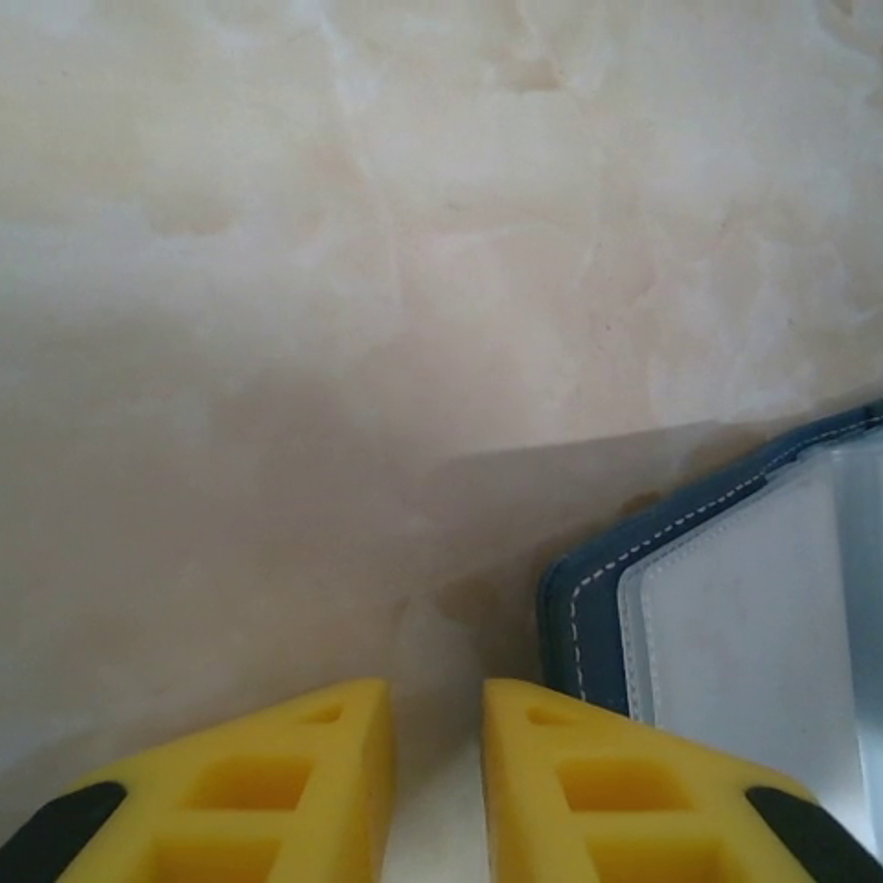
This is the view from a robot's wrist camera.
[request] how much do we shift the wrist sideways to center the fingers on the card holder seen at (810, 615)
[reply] Looks like 0.064 m to the right.
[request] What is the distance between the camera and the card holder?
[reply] The camera is 0.123 m from the card holder.
